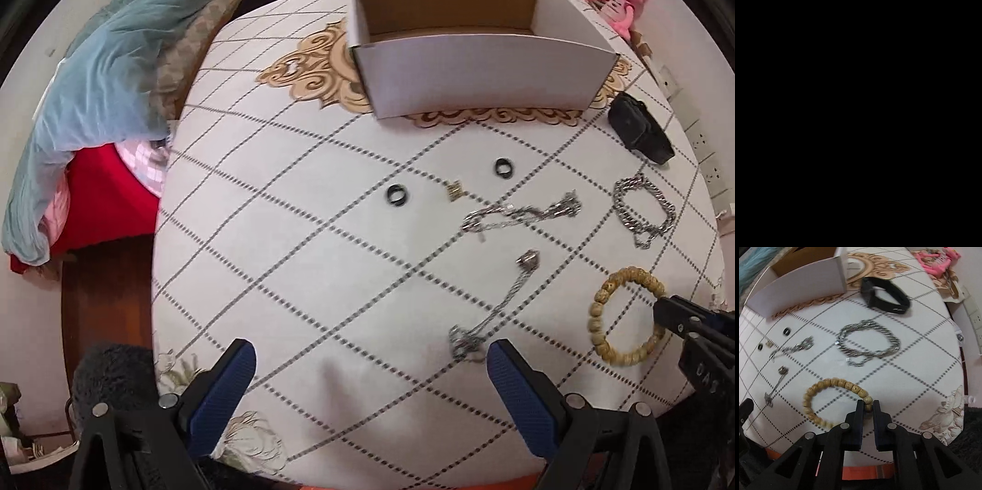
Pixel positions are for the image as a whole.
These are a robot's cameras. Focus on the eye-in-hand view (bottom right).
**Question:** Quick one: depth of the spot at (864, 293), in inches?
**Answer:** ~5.2 in

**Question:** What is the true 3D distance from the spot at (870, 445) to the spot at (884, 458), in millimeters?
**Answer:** ~29 mm

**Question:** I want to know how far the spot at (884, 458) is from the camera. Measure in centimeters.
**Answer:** ~11.3 cm

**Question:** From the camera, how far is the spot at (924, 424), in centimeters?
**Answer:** ~11.6 cm

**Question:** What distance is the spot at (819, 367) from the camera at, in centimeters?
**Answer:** ~13.7 cm

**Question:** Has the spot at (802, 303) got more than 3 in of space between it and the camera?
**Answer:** yes

